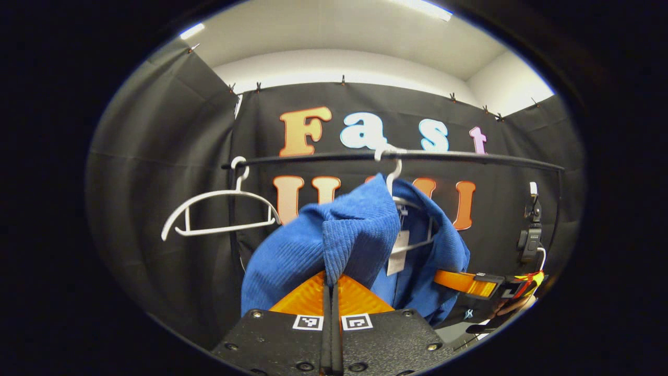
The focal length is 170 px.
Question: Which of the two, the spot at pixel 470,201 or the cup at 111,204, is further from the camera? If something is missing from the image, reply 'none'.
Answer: none

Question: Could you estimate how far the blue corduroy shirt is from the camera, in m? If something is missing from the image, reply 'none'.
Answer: 0.129

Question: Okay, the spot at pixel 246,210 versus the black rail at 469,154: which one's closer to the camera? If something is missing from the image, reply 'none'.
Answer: black rail at 469,154

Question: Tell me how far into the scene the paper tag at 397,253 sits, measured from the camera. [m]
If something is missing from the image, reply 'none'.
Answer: 0.255

